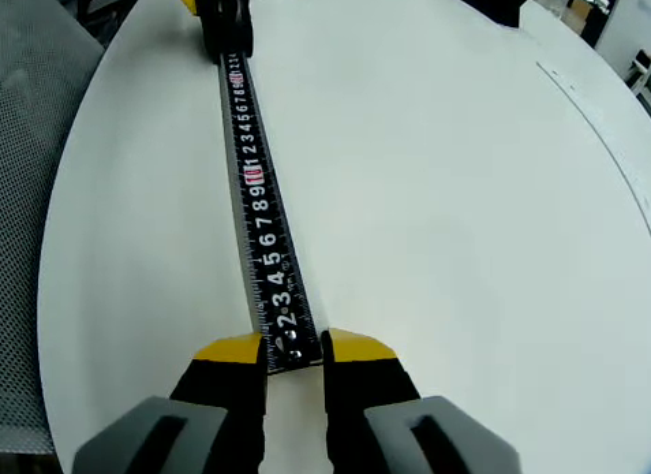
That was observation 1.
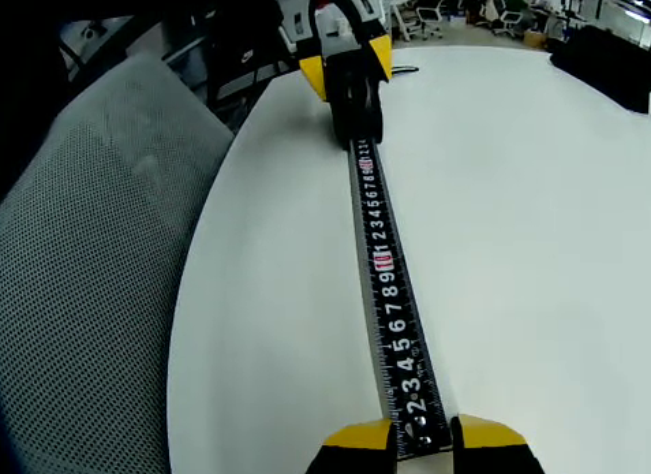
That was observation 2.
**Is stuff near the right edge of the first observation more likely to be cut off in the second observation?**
yes

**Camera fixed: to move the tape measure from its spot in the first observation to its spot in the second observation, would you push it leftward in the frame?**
no

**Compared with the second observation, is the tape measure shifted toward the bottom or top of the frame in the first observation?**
top

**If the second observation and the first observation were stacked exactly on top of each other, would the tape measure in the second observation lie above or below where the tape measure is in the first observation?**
below

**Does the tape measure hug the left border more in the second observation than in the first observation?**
no

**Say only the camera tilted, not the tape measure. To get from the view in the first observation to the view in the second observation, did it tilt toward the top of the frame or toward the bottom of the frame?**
toward the top of the frame

